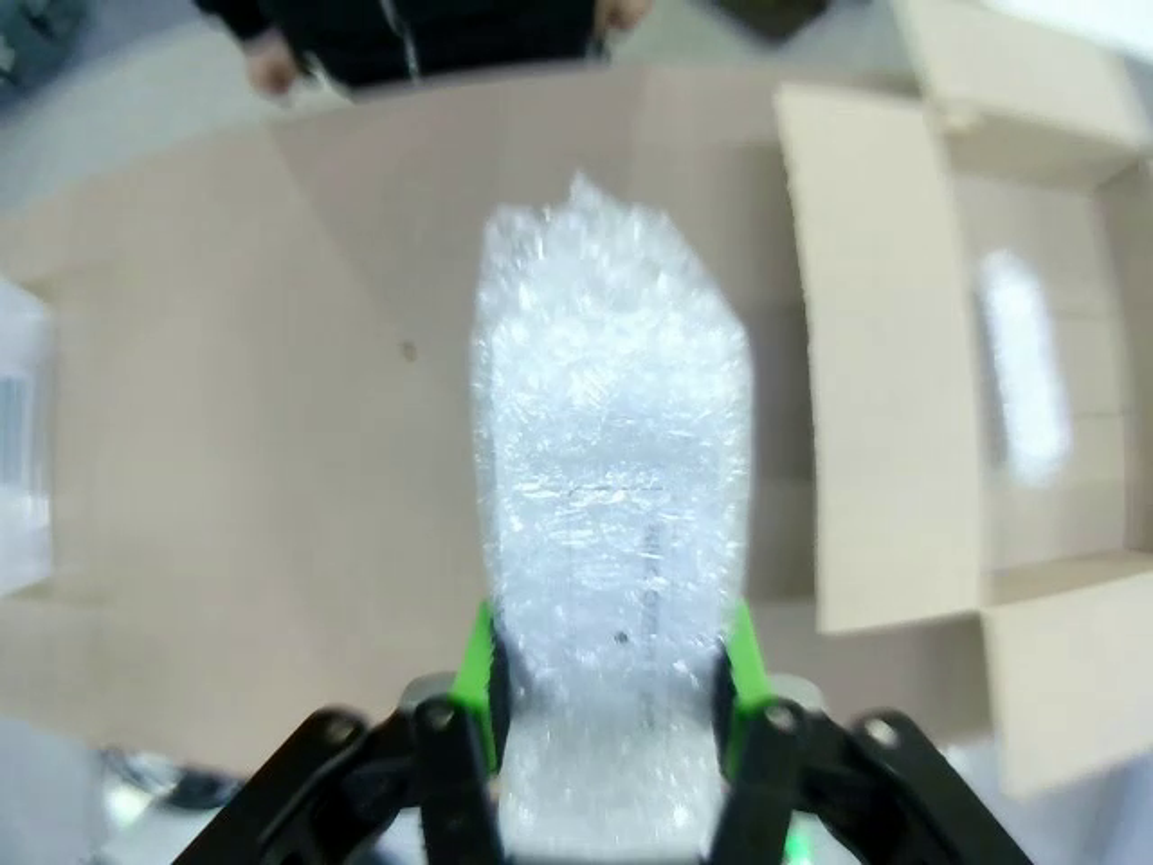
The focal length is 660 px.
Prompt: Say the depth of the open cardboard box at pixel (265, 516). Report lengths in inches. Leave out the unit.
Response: 19.6

